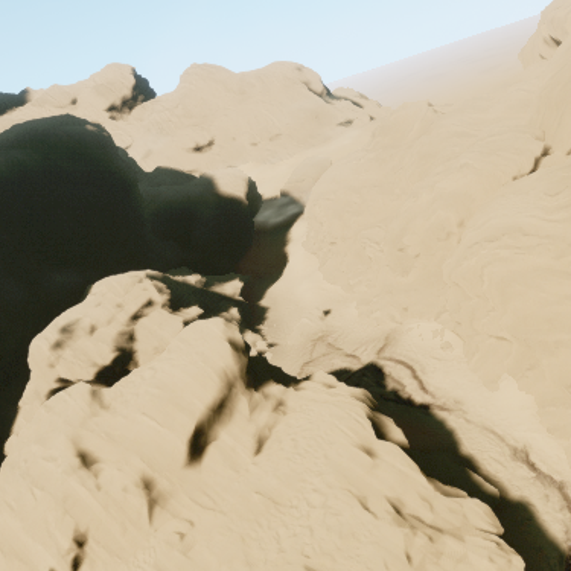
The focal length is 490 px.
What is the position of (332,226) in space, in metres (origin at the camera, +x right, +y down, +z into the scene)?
(5.31, -6.73, 52.81)

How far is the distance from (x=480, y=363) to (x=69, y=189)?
1822 inches

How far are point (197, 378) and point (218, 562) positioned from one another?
8.70 metres

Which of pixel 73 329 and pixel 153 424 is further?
pixel 73 329

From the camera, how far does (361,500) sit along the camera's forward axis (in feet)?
72.2

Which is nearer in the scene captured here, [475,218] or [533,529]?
[533,529]

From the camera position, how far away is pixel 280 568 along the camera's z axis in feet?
66.0

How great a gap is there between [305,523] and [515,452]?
1341 cm

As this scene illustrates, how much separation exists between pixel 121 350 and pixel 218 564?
23809 mm

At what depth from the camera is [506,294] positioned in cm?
2900

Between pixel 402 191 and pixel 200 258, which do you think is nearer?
pixel 402 191

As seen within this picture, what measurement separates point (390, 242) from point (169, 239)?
36.0 m

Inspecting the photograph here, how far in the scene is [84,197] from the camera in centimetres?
5579

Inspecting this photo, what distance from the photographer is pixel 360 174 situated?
5207 centimetres

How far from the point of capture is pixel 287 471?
23983 millimetres

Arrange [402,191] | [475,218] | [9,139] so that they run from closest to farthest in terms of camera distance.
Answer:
1. [475,218]
2. [402,191]
3. [9,139]

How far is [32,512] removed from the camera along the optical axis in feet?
76.3

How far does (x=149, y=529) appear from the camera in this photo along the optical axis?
74.2 ft

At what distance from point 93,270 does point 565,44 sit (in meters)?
50.7

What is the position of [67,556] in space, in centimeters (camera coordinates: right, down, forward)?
(-824, 1018, 2167)

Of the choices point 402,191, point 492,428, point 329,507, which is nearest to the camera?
point 329,507

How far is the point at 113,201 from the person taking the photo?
5796cm

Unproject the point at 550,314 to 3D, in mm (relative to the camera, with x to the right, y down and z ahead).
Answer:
(15118, 1568, 26963)
